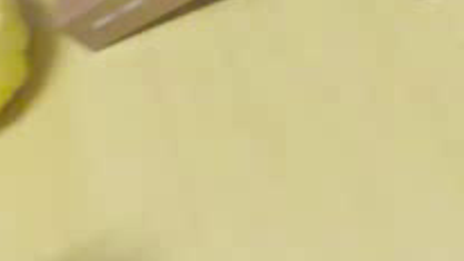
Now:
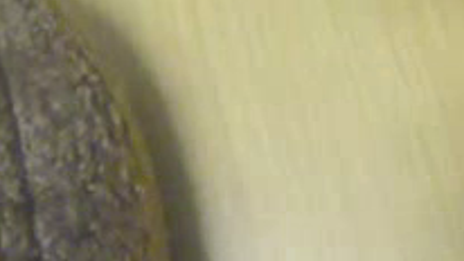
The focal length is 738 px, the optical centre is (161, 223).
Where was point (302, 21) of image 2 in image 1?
out of view
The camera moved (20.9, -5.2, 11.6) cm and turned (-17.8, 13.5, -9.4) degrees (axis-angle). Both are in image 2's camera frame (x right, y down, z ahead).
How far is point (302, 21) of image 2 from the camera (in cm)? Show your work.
In image 1: out of view, so can't triangulate
Estimated depth: about 19.6 cm
